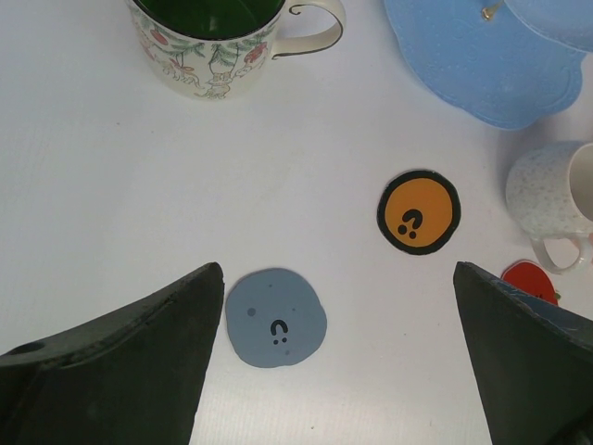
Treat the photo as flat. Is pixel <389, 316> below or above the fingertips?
below

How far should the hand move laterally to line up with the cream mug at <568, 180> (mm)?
198 mm to the right

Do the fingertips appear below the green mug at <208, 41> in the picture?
yes

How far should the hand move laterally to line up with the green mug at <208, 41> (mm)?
78 mm to the left

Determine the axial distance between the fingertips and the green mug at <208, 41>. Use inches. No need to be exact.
6 in

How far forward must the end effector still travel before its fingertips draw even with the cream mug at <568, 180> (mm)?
166 mm

